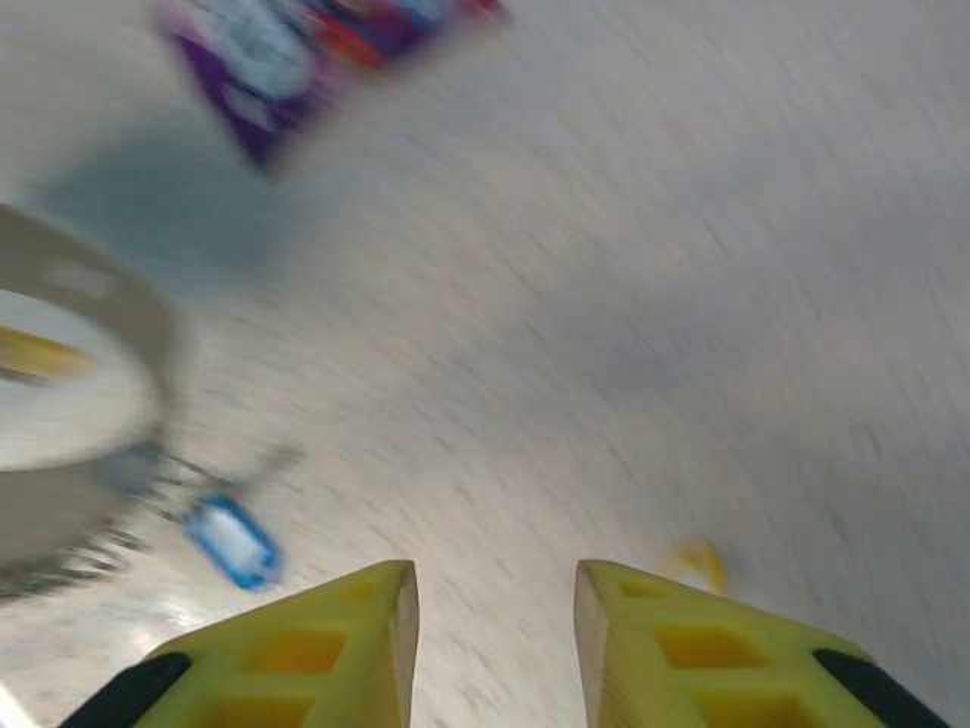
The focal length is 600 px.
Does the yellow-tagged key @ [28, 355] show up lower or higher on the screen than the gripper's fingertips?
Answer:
The yellow-tagged key @ [28, 355] is higher in the image.
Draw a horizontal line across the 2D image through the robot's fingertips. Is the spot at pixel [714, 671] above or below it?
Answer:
In the 2D image, the spot at pixel [714, 671] is below the robot's fingertips.
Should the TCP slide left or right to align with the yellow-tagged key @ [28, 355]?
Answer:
Left, that's it.
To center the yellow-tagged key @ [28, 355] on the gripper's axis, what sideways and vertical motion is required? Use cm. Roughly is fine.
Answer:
It's 24 cm to the left and 5 cm down in the gripper's frame.
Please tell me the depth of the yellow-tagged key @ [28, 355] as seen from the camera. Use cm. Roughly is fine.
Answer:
Close to 30 cm.
